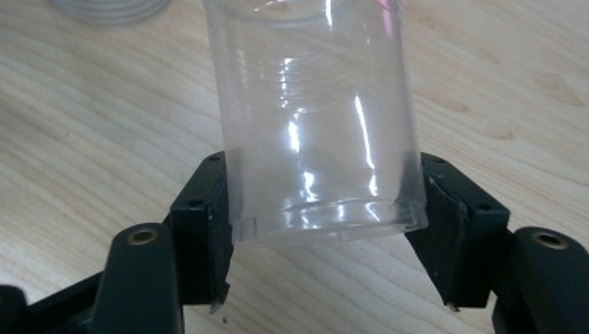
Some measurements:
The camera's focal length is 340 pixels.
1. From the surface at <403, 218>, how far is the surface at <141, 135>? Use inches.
5.2 in
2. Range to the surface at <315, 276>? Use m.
0.155 m
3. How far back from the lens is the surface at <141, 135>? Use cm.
16.3 cm
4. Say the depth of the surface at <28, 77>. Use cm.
16.2 cm
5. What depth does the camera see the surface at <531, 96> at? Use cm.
23.7 cm
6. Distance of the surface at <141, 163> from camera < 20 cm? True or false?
true
